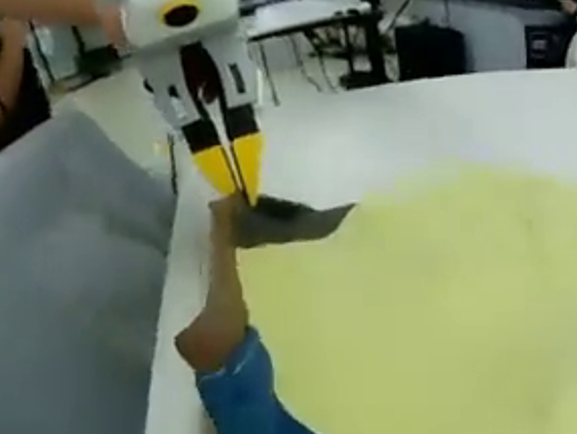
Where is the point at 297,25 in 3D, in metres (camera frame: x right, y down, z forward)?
(0.025, -0.335, 0.697)

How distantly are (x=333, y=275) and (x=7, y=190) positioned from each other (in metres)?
0.243

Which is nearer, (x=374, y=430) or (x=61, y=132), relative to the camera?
(x=374, y=430)

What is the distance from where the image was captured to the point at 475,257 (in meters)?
0.288

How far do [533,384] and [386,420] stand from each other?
0.087m

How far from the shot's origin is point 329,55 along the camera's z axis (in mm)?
4318

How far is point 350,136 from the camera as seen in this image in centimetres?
51.8

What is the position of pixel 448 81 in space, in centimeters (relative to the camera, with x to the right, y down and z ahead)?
(27.6, -23.1, 66.7)

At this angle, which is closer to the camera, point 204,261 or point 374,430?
point 374,430

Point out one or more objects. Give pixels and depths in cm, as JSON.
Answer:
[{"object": "yellow garment", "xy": [505, 344], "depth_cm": 22.2}]

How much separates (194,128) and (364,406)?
20.8cm

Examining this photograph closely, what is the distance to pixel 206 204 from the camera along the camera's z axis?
0.433 m

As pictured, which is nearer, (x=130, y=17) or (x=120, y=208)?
(x=130, y=17)

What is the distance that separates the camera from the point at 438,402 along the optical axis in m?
0.200

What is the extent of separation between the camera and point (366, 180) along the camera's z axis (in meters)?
0.414

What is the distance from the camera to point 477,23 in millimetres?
2102

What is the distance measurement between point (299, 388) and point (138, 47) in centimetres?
24.3

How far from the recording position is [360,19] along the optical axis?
0.697 m
